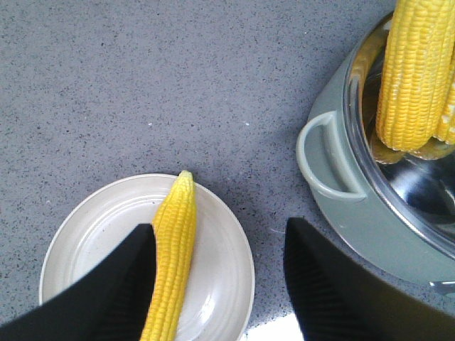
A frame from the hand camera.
Prompt: Please report the offset of the corn from the fingertips as a signed x, y, z triple in centimetres along the camera axes x right, y down, z forward.
Response: [15.9, -8.1, 16.9]

